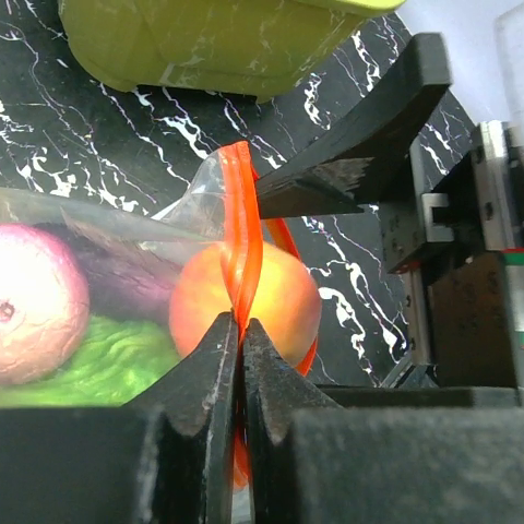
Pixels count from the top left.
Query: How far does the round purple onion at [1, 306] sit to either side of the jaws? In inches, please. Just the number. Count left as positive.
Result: 4.5
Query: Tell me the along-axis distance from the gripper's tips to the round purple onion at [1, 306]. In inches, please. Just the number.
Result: 1.8
